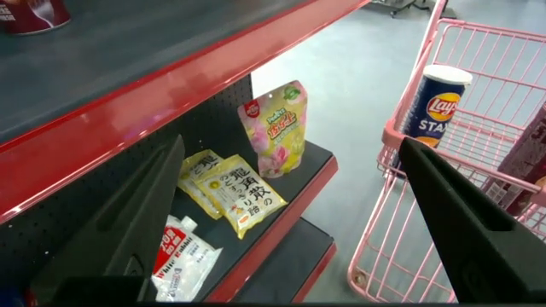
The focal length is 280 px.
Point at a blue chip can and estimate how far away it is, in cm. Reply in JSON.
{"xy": [446, 80], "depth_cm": 42.2}
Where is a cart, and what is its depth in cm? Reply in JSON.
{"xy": [395, 273], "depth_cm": 99.7}
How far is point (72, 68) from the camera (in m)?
0.238
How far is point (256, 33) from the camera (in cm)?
29.2
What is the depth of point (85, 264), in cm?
6.8
